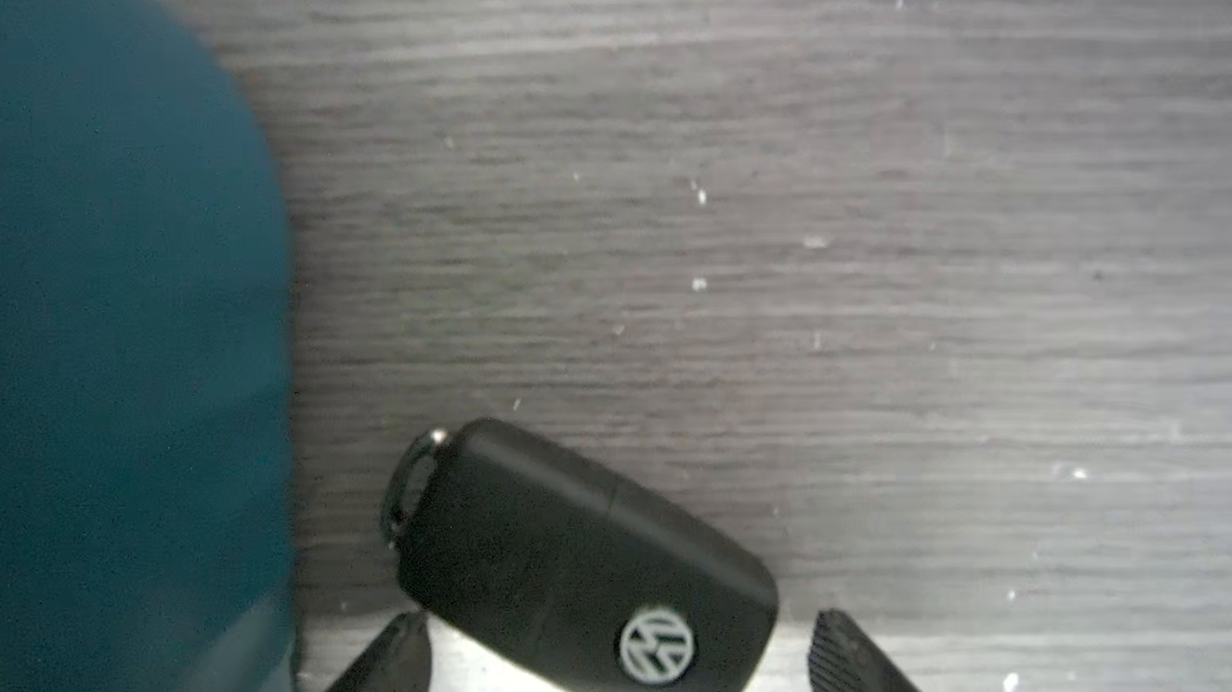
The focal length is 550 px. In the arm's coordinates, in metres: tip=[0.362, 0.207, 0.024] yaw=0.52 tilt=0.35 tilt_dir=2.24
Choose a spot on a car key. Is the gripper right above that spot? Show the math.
Car key: pixel (559, 562)
Where the gripper would land: (642, 635)
Gap right in the image ~ -0.014 m
Gap up in the image ~ 0.014 m
Image right, in the arm's axes = (cos(yaw), sin(yaw)) = (cos(0.52), sin(0.52)) = (0.868, 0.497)
Image up, in the arm's axes = (-sin(yaw), cos(yaw)) = (-0.497, 0.868)
Move = gap right * image right + gap up * image up = -0.014 * (0.868, 0.497) + 0.014 * (-0.497, 0.868) = (-0.019, 0.005) m
New position = tip + move = (0.362, 0.207) + (-0.019, 0.005) = (0.343, 0.212) m
Length of the move = sqrt((-0.019)**2 + 0.005**2) = 0.01965 m
Lined up (within 0.02 m)? 0.01965 < 0.02, so yes
